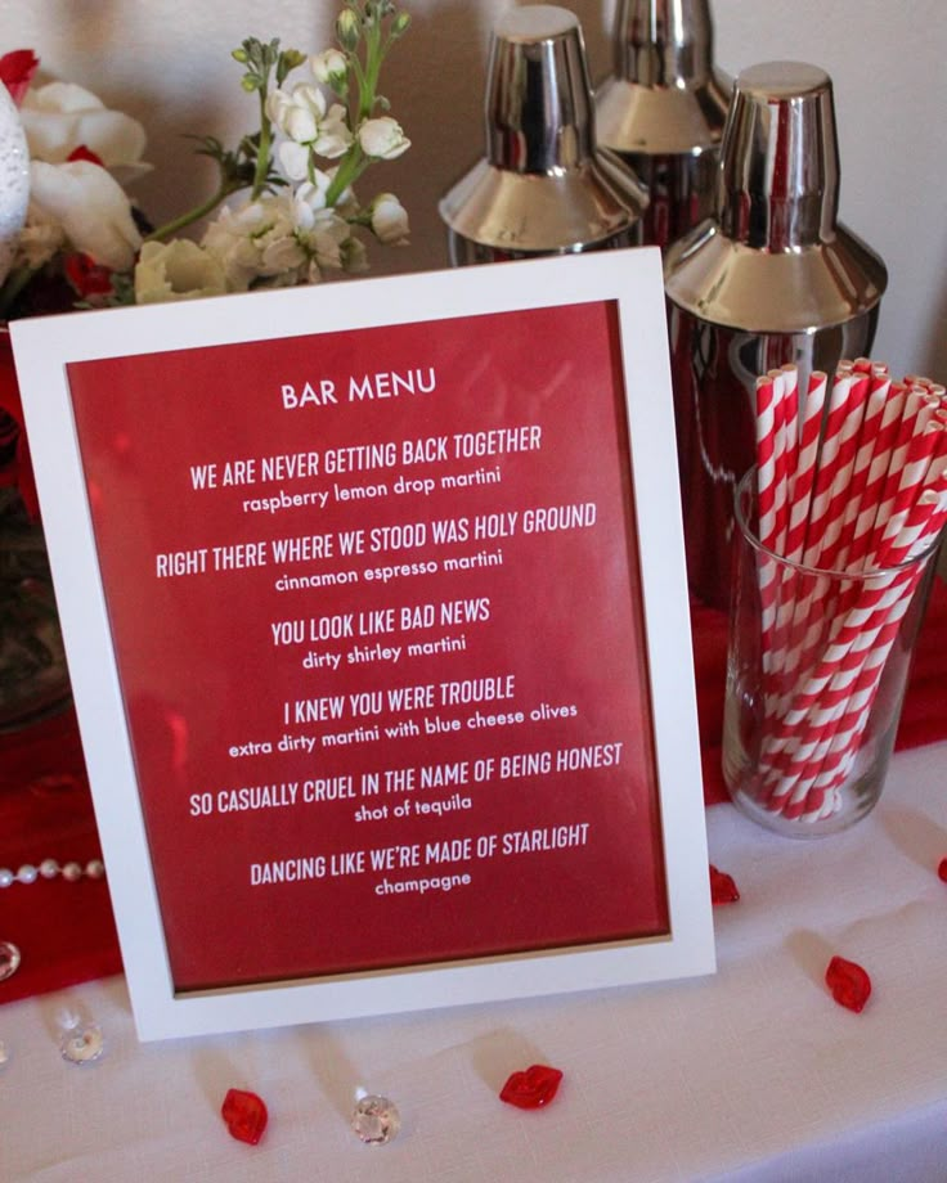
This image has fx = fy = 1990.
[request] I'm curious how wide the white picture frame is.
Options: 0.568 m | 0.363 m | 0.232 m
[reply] 0.232 m
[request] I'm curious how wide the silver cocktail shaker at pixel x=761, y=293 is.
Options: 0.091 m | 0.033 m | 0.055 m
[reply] 0.091 m
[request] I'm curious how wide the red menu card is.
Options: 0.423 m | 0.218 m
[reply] 0.218 m
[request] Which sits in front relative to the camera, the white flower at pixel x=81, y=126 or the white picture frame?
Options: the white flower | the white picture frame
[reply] the white picture frame
